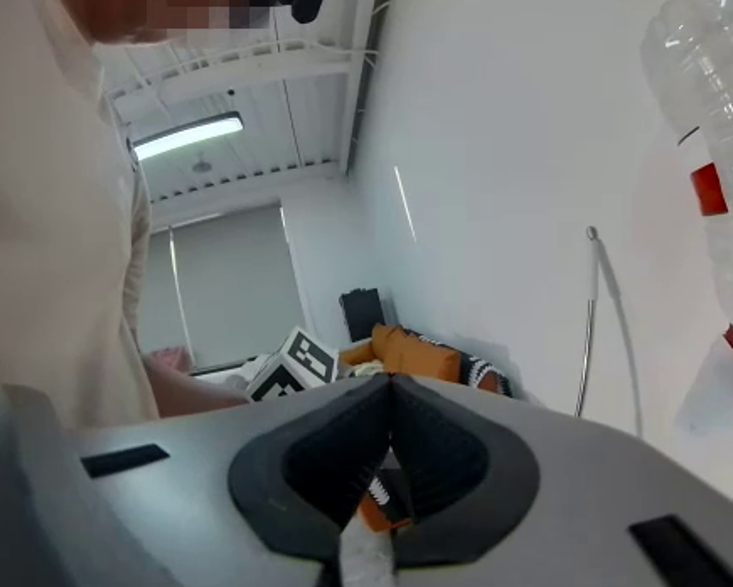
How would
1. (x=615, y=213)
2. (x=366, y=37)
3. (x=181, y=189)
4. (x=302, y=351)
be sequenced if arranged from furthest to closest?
1. (x=181, y=189)
2. (x=366, y=37)
3. (x=615, y=213)
4. (x=302, y=351)

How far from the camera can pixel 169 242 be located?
3303 mm

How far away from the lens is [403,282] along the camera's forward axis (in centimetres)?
224.9

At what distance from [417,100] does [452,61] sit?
0.399 metres

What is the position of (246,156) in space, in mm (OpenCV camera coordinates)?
(-1481, -1600, 2663)

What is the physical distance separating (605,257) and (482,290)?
60.7 cm

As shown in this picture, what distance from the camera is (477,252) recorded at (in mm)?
1010

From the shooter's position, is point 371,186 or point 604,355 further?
point 371,186

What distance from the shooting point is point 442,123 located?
3.119 feet

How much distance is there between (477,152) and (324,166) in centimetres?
297.5

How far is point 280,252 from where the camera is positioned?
11.251 feet

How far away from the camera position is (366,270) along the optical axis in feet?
10.760

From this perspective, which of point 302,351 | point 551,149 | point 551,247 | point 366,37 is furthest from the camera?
point 366,37

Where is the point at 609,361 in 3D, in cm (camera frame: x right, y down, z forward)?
(62.3, 20.6, 50.1)

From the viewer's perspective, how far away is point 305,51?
1.373m

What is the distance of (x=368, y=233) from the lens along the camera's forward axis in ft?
10.822

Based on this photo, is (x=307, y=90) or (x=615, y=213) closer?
(x=615, y=213)

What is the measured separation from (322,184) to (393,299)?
6.164 feet

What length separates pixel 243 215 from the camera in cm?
339.3

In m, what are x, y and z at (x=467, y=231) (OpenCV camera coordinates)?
(0.446, -0.265, 1.043)

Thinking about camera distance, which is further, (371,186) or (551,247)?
(371,186)

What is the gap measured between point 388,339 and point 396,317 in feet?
3.039

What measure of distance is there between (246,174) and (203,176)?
58.1 cm
